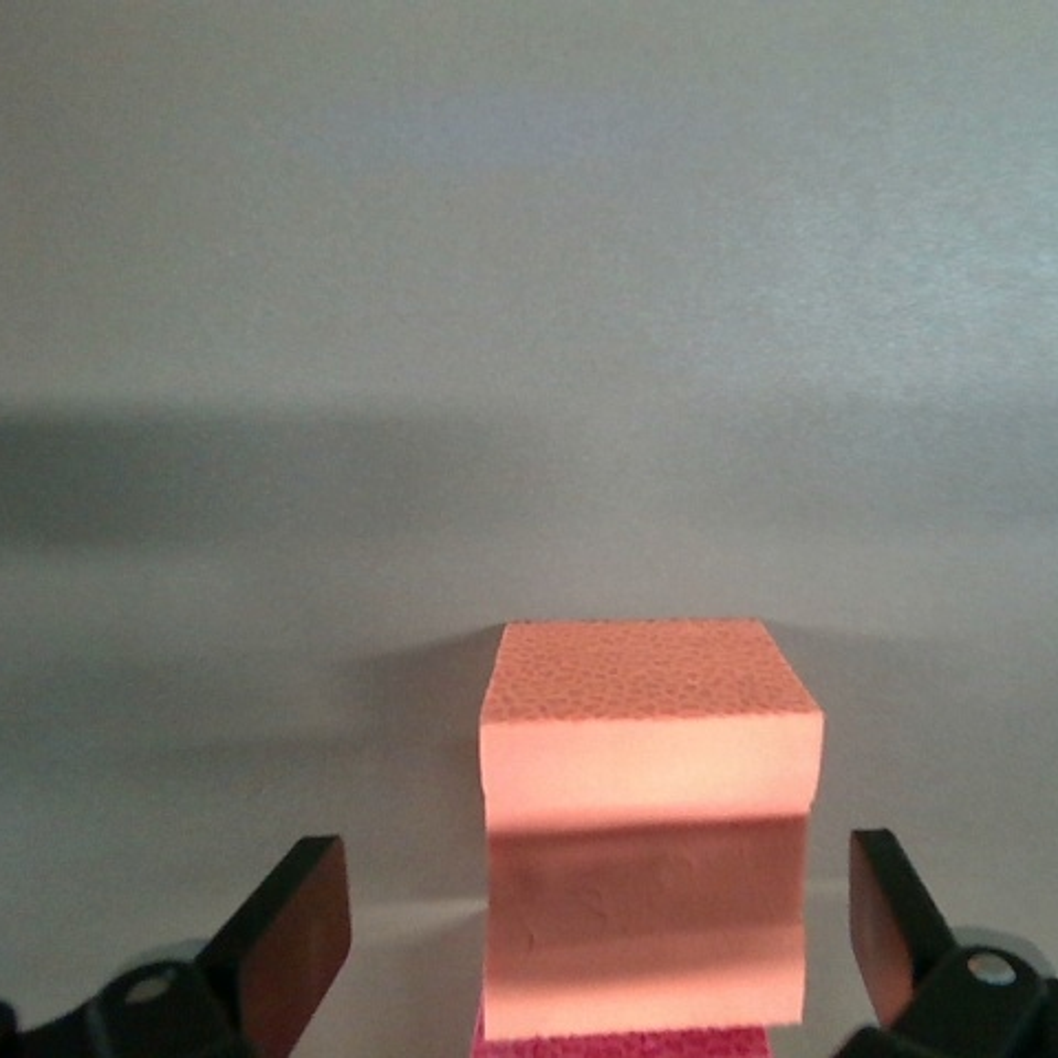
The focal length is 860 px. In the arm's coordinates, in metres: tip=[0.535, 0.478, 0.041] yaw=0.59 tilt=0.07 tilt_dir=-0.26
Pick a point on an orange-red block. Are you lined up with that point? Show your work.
Orange-red block: at (646, 774)
Going straight down, the gripper lands at: (601, 843)
Offset right in the picture ≈ 0.008 m
Offset up in the picture ≈ 0.023 m
Picture right, in the arm's axes = (cos(yaw), sin(yaw)) = (cos(0.59), sin(0.59)) = (0.831, 0.556)
Picture up, in the arm's axes = (-sin(yaw), cos(yaw)) = (-0.556, 0.831)
Move = offset right · picture right + offset up · picture up = 0.008 · (0.831, 0.556) + 0.023 · (-0.556, 0.831) = (-0.006, 0.024) m
New position = tip + move = (0.535, 0.478) + (-0.006, 0.024) = (0.529, 0.502) m
Distance to move = √((-0.006)² + 0.024²) = 0.025 m
Lined up (within 0.02 m)? 0.025 ≥ 0.02, so no
